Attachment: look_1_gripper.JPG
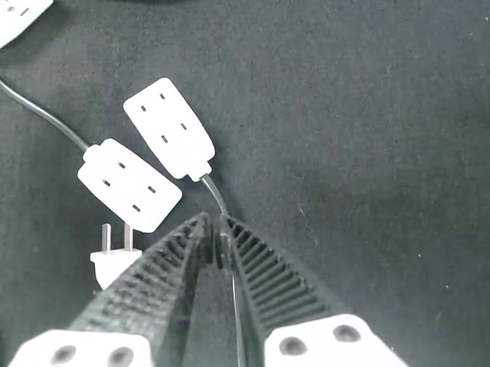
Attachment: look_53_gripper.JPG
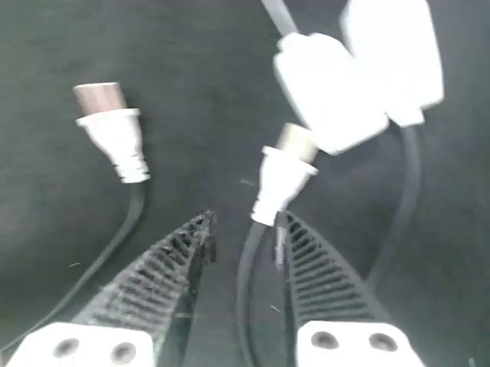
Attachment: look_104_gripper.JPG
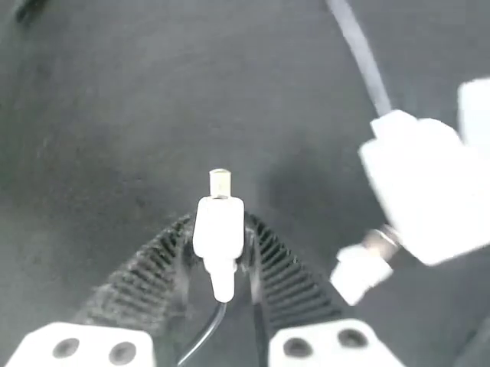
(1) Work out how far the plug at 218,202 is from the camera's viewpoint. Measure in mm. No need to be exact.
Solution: 122
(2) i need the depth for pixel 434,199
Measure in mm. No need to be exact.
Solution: 128
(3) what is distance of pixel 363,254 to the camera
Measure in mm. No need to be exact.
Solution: 146
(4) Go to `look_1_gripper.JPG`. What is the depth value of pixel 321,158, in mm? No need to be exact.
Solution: 189
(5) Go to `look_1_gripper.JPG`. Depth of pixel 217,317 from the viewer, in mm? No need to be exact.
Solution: 178
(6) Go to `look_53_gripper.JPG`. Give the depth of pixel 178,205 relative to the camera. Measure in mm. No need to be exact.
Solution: 190
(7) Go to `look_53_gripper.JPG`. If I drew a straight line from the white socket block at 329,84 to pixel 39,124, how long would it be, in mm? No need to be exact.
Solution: 158
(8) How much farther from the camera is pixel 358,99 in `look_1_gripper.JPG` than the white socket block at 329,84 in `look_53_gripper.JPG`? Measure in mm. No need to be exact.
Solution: 29
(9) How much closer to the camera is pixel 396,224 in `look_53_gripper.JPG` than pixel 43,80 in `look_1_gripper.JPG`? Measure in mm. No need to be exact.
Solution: 29
